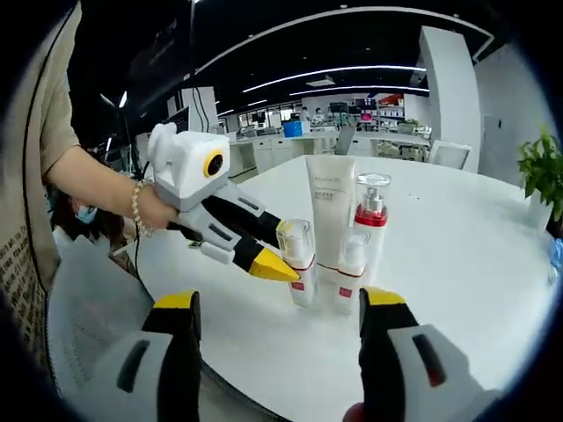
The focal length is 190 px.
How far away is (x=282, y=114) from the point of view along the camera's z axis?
5.28 meters

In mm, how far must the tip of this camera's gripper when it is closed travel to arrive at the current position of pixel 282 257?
48

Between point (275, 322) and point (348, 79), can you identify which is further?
point (348, 79)

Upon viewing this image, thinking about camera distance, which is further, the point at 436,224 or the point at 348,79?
the point at 348,79

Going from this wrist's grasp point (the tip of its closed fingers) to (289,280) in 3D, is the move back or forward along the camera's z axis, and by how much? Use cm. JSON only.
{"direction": "forward", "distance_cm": 3.9}

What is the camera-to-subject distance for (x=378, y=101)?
4182 mm

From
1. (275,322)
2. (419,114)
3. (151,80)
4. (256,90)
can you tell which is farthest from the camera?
(256,90)

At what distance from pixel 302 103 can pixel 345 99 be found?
1.40m

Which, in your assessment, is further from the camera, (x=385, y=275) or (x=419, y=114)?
(x=419, y=114)

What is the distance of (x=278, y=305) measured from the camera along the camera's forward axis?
239mm

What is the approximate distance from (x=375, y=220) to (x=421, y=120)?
581.5 cm

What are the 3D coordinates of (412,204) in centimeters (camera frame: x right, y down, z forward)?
(37.4, -1.7, 42.5)

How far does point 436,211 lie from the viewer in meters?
0.37

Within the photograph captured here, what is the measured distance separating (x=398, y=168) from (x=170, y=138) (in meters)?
0.90

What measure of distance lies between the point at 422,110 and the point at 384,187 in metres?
5.87

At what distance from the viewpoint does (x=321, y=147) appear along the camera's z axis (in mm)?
3124

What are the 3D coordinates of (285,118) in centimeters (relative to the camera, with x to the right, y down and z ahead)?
(18.5, -289.0, 529.6)

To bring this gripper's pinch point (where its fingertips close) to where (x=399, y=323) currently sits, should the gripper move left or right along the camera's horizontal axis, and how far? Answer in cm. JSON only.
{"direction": "right", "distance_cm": 4.6}

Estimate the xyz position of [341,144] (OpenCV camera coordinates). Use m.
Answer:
(0.721, -0.763, 1.967)

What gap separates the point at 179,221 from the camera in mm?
164

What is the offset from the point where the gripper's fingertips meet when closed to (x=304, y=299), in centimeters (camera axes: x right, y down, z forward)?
(1.8, 4.7, 6.7)

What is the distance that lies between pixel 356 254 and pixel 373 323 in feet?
0.33

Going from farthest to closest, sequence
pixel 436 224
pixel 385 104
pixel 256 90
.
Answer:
pixel 256 90 → pixel 385 104 → pixel 436 224

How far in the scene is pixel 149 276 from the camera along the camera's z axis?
1.030 feet

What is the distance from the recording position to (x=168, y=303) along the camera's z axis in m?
0.08

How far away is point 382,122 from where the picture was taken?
4.01 m

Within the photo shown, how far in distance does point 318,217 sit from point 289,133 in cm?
276.4
